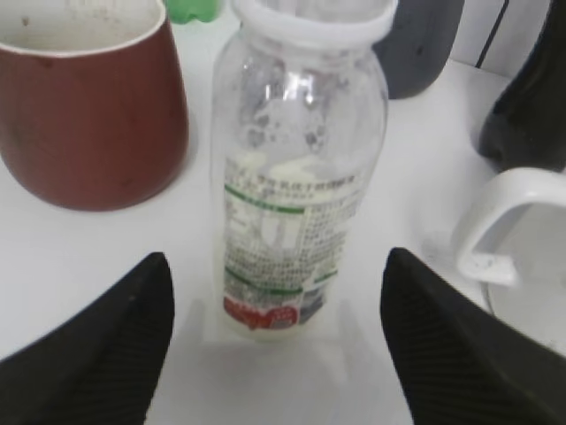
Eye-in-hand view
1. What distance is the spot at pixel (446, 166) from the camera at?
Options: 26.6 cm | 77.9 cm | 45.5 cm | 133.3 cm
26.6 cm
2. How far off is the spot at pixel (138, 103) from whoever took this picture?
Options: 18.3 cm | 8.9 cm
18.3 cm
3. If I'm looking through this camera, how far away is the spot at pixel (0, 220)?
Options: 50.7 cm | 20.0 cm | 12.6 cm | 31.8 cm
20.0 cm
